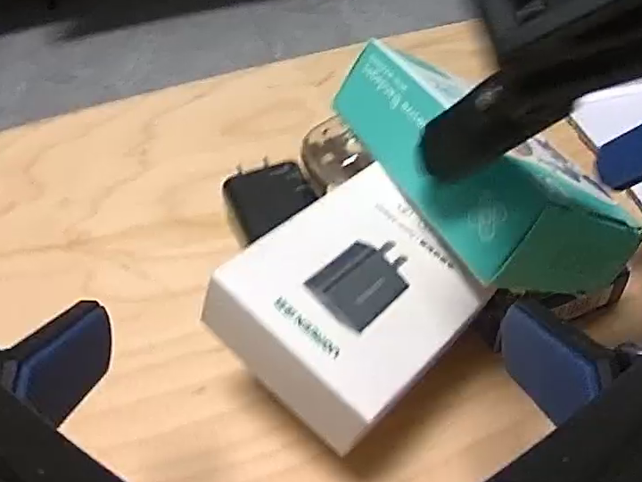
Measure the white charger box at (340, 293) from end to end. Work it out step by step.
Actual span ≈ 5.7 cm
Endpoints: (276, 228), (420, 375)
Span in the image = √((420 - 276)² + (375 - 228)²) = 206 px
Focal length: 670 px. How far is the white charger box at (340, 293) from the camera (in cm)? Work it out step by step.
Depth = focal length × actual span / span in the image = 670 × 5.7 / 206 = 18.5 cm
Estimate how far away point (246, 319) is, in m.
0.17
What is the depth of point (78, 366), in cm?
12.1
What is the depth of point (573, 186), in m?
0.18
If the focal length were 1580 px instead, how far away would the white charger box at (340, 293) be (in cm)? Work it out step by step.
Depth = focal length × actual span / span in the image = 1580 × 5.7 / 206 = 43.7 cm
